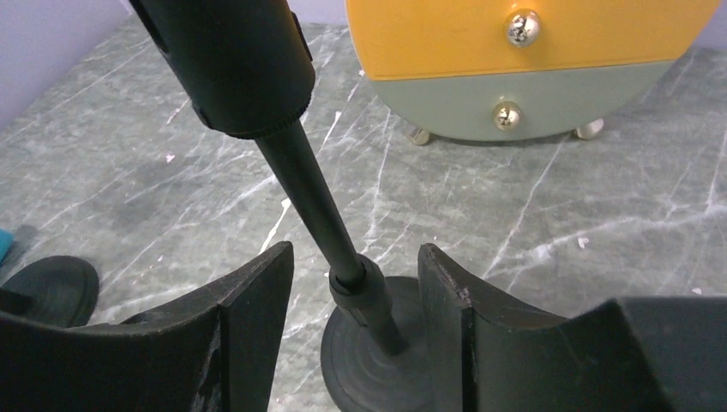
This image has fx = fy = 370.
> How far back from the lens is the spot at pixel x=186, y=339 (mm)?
approximately 65 millimetres
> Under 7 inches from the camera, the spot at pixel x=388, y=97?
no
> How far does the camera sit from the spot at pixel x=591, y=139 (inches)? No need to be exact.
approximately 13 inches
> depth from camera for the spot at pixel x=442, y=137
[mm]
approximately 376 millimetres
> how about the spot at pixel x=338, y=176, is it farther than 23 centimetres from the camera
yes
